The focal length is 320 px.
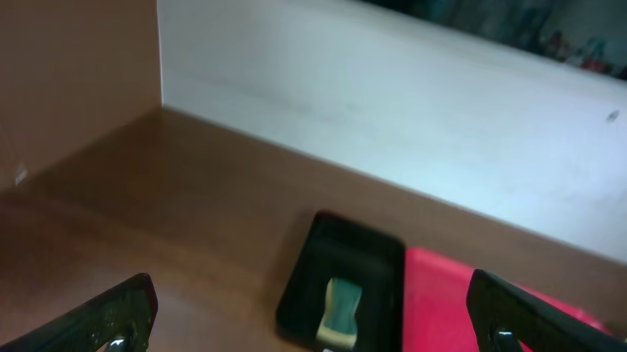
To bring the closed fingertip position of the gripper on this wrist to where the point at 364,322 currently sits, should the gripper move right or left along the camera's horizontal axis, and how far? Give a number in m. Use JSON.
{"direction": "right", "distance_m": 0.083}

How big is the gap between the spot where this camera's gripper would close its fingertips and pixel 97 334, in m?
0.054

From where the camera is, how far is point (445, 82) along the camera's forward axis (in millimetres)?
707

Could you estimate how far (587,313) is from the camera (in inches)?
25.90

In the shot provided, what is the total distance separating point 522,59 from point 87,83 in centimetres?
89.3

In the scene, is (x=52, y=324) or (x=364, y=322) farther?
(x=364, y=322)

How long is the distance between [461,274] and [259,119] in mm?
612

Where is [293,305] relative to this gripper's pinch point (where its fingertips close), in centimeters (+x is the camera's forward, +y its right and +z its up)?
(40.6, -3.2, -17.0)

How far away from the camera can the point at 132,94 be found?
772 millimetres

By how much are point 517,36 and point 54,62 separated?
0.889 metres

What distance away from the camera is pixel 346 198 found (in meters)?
0.764

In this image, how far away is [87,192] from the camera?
0.581 metres

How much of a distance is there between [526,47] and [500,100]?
0.113 meters

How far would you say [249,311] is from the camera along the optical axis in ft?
1.568

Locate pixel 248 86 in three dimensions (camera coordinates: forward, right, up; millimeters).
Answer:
(819, -170, 233)

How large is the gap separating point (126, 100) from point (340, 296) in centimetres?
66.9

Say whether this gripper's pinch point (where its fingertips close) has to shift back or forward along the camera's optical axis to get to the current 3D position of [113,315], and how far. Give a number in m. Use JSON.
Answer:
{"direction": "back", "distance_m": 0.020}

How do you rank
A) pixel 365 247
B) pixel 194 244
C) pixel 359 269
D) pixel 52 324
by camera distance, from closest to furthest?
pixel 52 324 → pixel 194 244 → pixel 359 269 → pixel 365 247

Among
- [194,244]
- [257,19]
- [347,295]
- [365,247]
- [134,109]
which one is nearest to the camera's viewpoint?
[347,295]

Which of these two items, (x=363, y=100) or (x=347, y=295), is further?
(x=363, y=100)

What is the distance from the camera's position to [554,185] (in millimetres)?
773

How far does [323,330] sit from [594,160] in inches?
28.61

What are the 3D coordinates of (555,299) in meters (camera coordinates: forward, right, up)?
(0.667, 0.513, -0.261)

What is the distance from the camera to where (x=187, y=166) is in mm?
710

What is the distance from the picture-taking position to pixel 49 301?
1.372 ft

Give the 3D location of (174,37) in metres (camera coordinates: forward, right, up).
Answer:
(0.794, -0.350, 0.350)

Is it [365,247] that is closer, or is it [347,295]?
[347,295]
